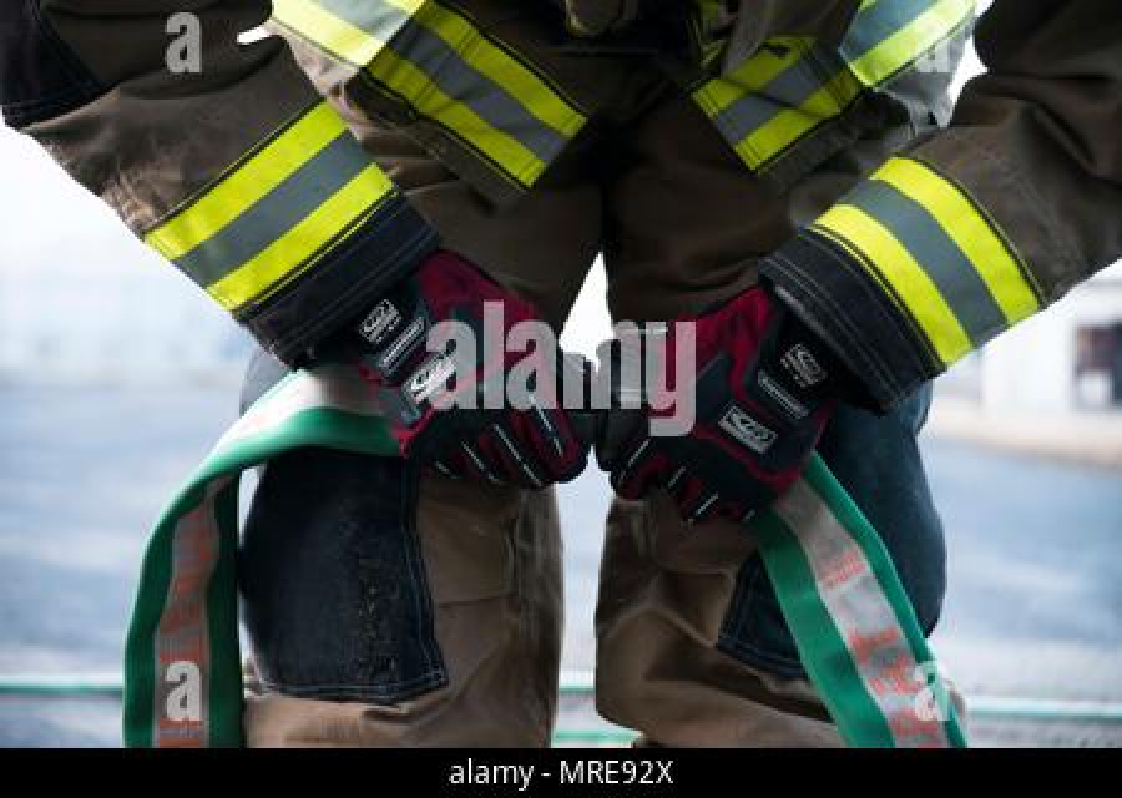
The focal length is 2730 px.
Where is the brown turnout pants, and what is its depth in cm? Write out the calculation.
Position in the image: (517, 537)
Edge pixels: (532, 741), (661, 78)
Size in pixels = √((661 − 532)² + (741 − 78)²) = 675 px
True size ≈ 49.0 cm
Depth = focal length × true size / size in pixels = 2730 × 49.0 / 675 = 198.2 cm
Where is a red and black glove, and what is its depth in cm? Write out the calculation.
Position in the image: (731, 412)
Edge pixels: (639, 497), (811, 332)
Size in pixels = √((811 − 639)² + (497 − 332)²) = 238 px
True size ≈ 16.0 cm
Depth = focal length × true size / size in pixels = 2730 × 16.0 / 238 = 183.5 cm
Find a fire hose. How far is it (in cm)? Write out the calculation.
Position in the image: (342, 417)
Edge pixels: (148, 567), (918, 627)
Size in pixels = √((918 − 148)² + (627 − 567)²) = 772 px
True size ≈ 53.2 cm
Depth = focal length × true size / size in pixels = 2730 × 53.2 / 772 = 188.1 cm
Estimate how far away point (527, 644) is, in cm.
199.7
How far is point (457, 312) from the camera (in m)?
1.82
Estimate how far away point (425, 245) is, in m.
1.82
